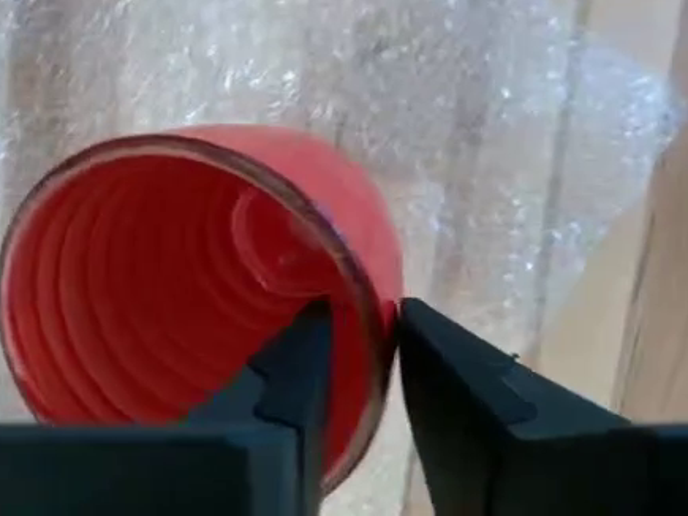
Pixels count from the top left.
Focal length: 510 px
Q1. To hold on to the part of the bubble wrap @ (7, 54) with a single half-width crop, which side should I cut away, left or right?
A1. right

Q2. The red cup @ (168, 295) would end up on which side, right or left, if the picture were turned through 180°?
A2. right

